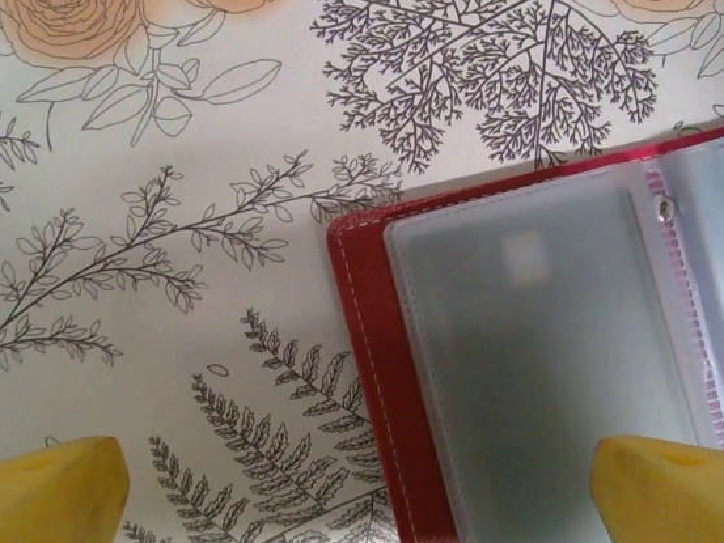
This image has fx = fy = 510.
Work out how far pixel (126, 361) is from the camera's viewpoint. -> 12.3 centimeters.
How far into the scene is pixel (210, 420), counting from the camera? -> 12.2 centimeters.
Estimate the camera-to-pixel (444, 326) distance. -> 11.9 centimeters.
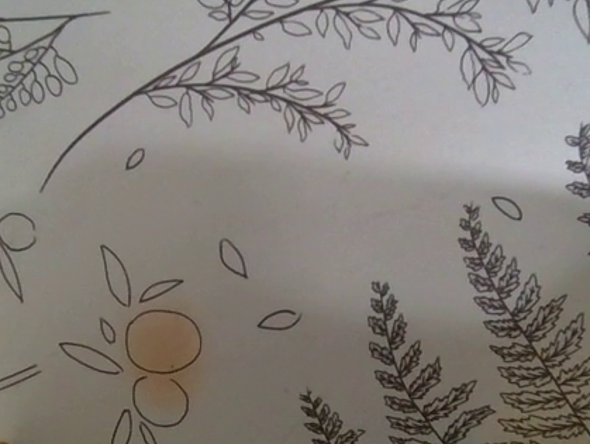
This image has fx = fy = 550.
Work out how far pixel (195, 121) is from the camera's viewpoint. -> 8.7 centimeters.
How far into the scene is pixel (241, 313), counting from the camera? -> 8.8 centimeters.
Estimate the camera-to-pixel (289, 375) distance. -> 8.7 centimeters.
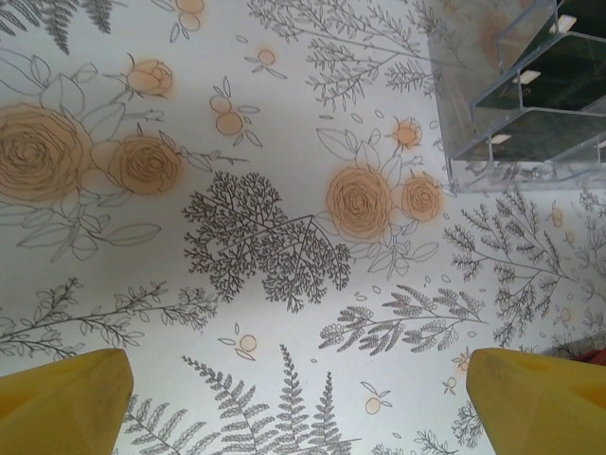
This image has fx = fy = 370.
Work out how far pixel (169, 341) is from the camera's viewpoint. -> 15.3 centimeters.
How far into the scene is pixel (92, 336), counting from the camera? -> 14.3 centimeters.
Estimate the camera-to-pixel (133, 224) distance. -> 15.4 centimeters.
